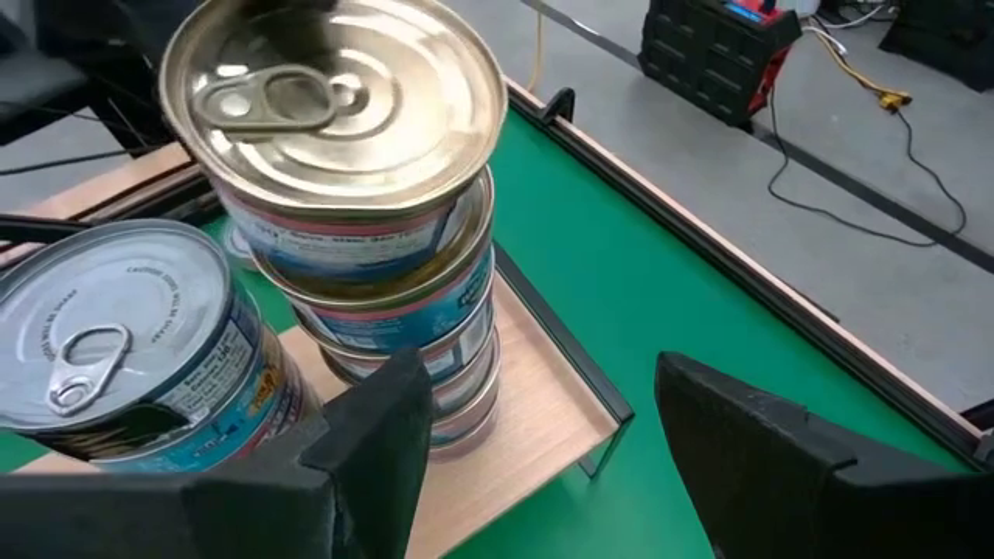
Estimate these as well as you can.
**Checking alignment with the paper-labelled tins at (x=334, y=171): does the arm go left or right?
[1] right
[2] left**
2

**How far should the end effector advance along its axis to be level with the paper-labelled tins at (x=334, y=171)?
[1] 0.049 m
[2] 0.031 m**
2

